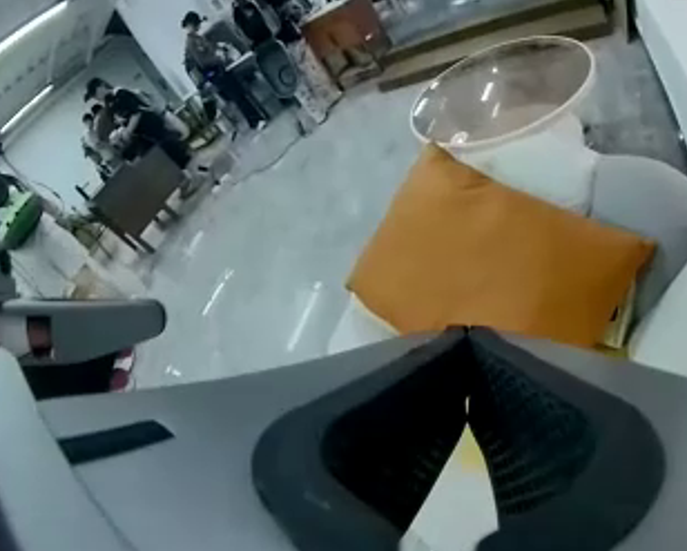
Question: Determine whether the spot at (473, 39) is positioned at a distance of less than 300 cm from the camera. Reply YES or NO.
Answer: YES.

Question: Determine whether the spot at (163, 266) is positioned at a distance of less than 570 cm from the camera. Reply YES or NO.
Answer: YES.

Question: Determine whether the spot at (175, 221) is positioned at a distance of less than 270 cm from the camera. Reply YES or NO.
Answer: NO.

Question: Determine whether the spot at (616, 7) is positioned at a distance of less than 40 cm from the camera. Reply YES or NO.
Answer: NO.

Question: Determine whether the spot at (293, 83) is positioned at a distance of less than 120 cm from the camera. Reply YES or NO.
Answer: NO.

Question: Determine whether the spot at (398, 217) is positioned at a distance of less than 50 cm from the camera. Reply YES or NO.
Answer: NO.

